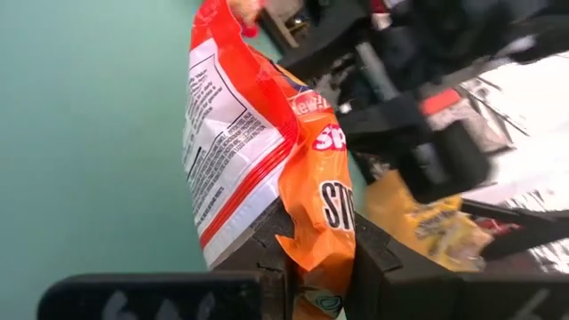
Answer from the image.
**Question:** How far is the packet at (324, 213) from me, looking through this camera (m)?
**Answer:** 0.077 meters

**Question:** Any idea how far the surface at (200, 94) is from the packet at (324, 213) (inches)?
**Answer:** 2.6 inches

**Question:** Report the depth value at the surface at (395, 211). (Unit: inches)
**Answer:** 15.2 inches

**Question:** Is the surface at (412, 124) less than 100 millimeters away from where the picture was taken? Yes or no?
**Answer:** No

